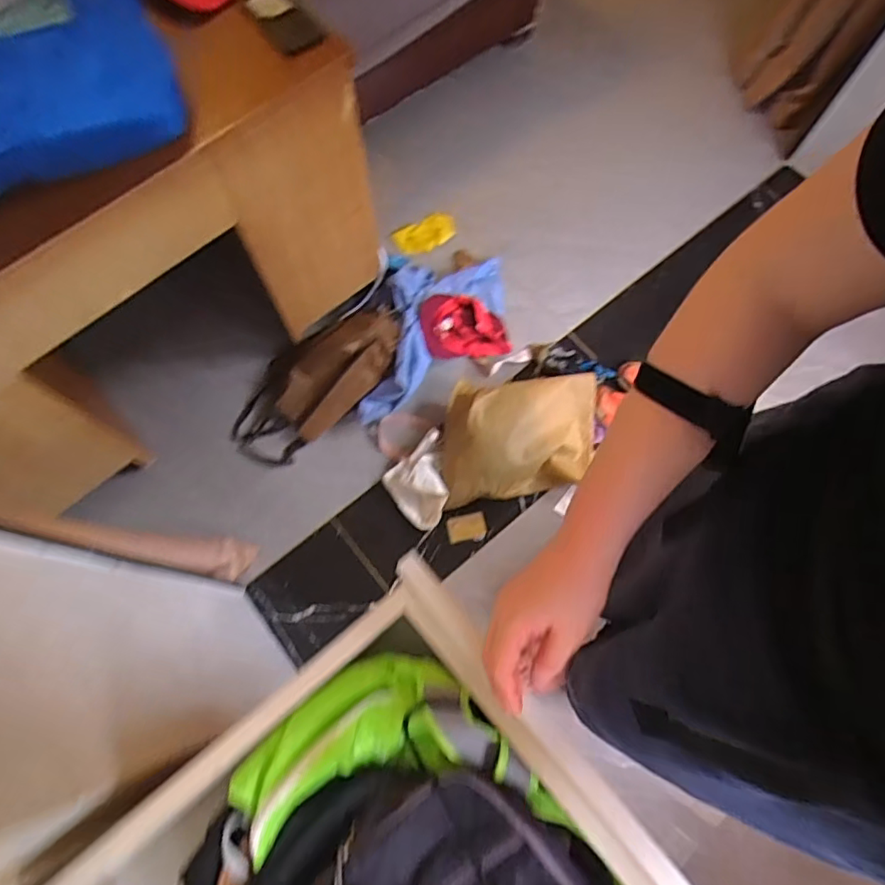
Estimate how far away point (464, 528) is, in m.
1.387
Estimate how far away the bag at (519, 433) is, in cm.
140.0
